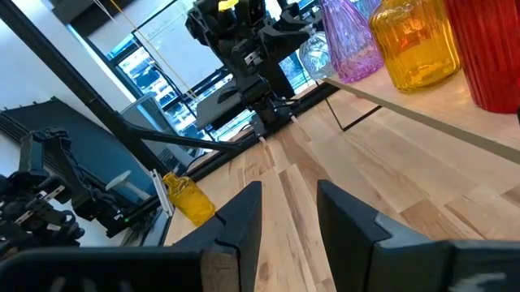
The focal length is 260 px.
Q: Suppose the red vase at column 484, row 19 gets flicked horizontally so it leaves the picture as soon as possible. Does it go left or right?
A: right
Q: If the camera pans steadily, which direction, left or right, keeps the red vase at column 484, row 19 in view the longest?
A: right
